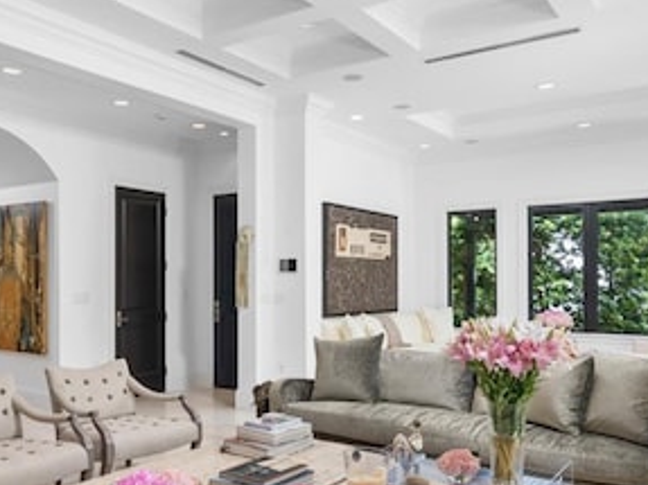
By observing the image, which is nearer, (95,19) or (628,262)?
(95,19)

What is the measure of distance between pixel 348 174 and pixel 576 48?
2.83m

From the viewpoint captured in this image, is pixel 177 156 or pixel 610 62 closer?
pixel 610 62

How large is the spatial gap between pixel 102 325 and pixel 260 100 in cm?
277

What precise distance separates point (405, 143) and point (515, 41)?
331 centimetres

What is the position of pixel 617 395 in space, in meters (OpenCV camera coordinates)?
(1.49, 0.80, 3.70)

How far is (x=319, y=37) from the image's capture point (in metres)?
5.65

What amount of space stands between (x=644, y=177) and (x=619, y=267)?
3.36 feet

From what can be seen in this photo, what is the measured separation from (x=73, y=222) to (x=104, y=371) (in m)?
2.75

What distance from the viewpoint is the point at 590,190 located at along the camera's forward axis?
8468 millimetres

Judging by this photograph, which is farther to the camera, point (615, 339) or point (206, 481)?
point (615, 339)

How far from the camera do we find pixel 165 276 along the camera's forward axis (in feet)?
25.3

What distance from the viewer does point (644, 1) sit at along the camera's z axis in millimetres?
4653

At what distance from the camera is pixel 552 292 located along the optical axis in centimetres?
866

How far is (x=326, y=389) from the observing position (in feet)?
15.3

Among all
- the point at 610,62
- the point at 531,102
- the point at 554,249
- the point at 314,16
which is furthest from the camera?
the point at 554,249

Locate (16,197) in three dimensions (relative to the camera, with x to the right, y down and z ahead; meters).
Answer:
(-3.17, -0.46, 6.85)

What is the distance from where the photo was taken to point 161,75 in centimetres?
526

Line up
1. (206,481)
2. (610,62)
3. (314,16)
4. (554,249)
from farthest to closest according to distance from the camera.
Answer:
(554,249), (610,62), (314,16), (206,481)

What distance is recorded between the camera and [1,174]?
22.2ft

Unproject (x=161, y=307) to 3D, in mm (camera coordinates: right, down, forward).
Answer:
(-1862, 750, 7641)

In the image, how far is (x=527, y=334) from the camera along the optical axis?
2.70m

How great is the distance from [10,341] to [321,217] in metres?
3.46
